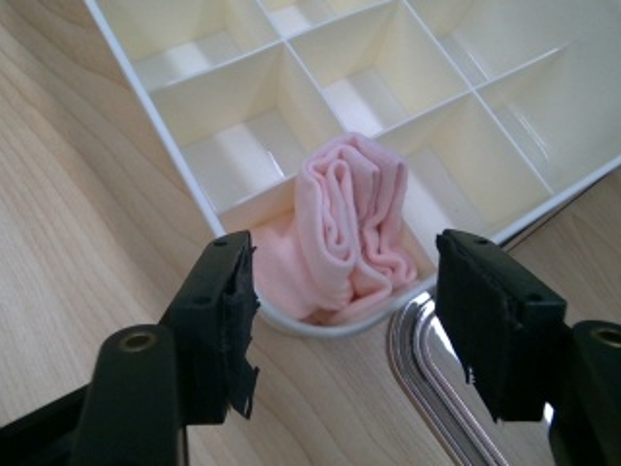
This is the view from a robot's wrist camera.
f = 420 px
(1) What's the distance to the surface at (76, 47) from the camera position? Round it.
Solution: 22 cm, roughly.
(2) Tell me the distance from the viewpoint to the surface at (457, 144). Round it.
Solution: I'd say 21 cm.
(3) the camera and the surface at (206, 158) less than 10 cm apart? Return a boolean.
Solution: false
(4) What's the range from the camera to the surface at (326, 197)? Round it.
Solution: Around 15 cm.
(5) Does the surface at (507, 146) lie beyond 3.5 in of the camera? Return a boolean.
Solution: true
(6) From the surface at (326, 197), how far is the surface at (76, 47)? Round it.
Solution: The distance is about 17 cm.
